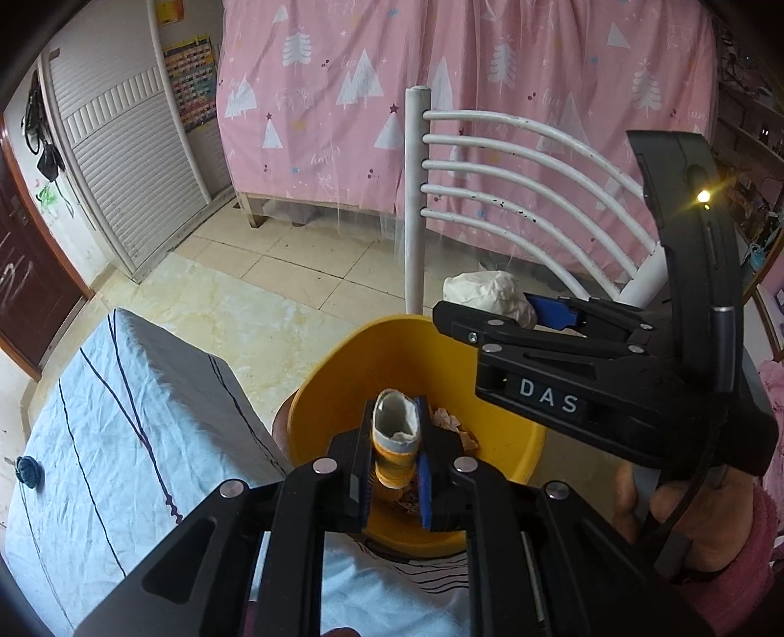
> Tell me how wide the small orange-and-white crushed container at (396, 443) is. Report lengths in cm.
Approx. 1.6cm
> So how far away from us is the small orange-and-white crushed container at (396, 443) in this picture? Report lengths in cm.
Approx. 8.6cm
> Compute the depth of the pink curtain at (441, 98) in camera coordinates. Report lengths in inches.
Approx. 29.6in
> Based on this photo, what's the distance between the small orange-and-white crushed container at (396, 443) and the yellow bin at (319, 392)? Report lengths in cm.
Approx. 22.7cm
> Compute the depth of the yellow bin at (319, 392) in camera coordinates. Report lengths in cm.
Approx. 29.9cm
